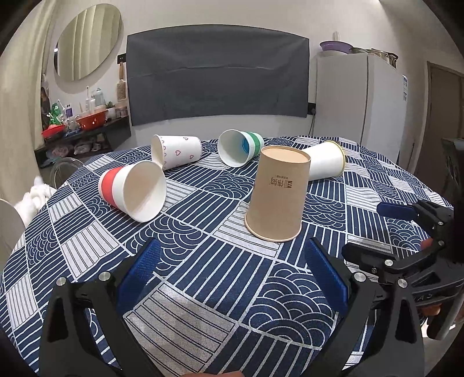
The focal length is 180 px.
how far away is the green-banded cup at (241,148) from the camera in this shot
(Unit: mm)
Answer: 361
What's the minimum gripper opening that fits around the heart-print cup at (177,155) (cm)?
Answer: 6.0
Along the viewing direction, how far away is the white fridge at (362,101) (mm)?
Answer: 660
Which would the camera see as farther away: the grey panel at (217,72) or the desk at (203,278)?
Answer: grey panel
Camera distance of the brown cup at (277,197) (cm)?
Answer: 16.2
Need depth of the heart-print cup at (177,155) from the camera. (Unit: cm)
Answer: 31.4
